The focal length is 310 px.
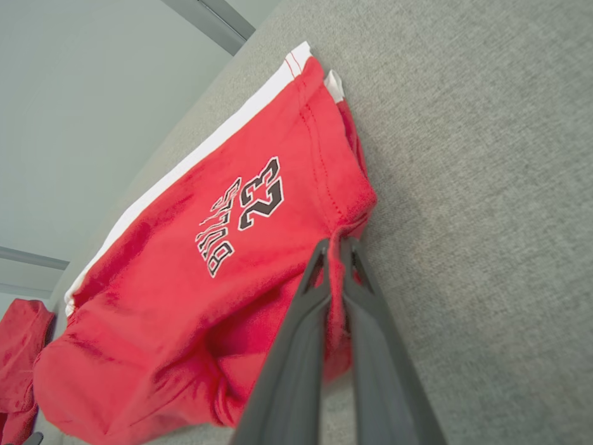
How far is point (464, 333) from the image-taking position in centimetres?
8.4

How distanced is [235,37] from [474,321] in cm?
65.9

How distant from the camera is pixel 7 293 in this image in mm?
957

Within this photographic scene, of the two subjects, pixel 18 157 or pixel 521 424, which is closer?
pixel 521 424

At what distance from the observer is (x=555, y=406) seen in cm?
6.7

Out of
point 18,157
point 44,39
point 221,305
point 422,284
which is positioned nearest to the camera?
point 422,284

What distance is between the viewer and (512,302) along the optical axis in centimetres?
7.7

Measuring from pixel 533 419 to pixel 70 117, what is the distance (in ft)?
2.83

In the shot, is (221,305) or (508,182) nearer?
(508,182)

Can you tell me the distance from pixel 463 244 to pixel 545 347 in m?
0.03

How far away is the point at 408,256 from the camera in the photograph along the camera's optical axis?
102 mm

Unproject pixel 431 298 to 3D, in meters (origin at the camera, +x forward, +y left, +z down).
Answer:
(0.093, -0.042, 0.023)

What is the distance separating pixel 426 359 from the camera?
0.297 ft

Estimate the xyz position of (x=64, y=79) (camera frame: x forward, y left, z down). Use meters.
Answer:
(0.623, 0.445, -0.275)

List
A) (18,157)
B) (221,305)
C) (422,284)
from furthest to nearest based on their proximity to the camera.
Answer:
(18,157) > (221,305) > (422,284)

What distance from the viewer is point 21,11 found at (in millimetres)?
521

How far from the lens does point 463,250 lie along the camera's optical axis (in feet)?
0.29

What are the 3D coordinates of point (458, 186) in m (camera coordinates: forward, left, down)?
(0.096, -0.052, -0.012)

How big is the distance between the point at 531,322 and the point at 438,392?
0.03 metres

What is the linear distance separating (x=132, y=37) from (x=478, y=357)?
0.71 m

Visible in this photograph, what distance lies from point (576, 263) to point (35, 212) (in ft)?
3.70

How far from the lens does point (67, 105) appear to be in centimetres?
66.6

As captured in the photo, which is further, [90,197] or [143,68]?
[90,197]
